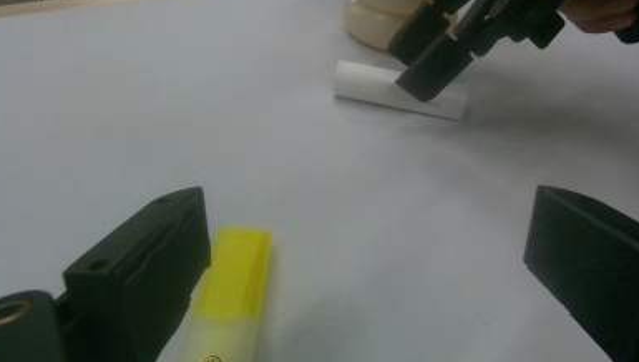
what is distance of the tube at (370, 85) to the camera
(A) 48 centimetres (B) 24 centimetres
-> (B) 24 centimetres
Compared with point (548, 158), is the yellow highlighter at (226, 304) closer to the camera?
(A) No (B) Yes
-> (B) Yes
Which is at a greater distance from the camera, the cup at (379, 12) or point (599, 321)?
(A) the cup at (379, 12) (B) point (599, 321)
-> (A) the cup at (379, 12)
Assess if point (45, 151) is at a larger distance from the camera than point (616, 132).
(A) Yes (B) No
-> (B) No
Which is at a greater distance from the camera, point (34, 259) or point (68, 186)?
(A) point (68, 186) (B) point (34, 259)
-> (A) point (68, 186)
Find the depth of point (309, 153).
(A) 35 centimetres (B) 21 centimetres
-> (B) 21 centimetres
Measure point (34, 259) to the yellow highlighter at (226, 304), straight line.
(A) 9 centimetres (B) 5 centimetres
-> (A) 9 centimetres
